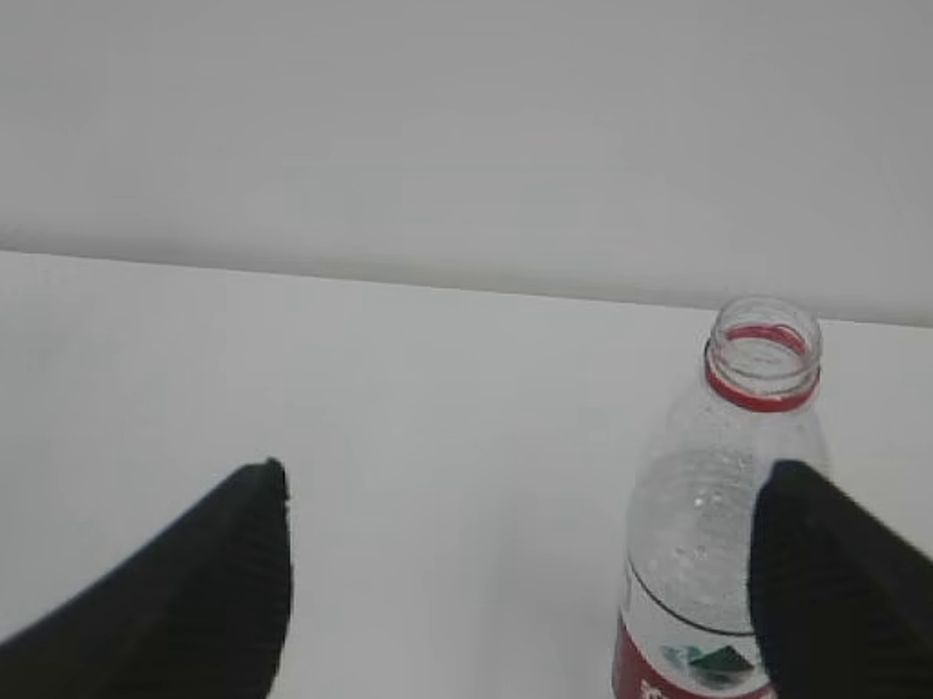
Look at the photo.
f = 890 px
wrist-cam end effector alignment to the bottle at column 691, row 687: Right: 6.2 centimeters / down: 17.3 centimeters.
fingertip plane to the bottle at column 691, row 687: 12.6 centimeters.
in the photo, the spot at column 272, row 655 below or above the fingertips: Below.
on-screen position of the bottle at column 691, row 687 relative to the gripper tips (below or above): Below.
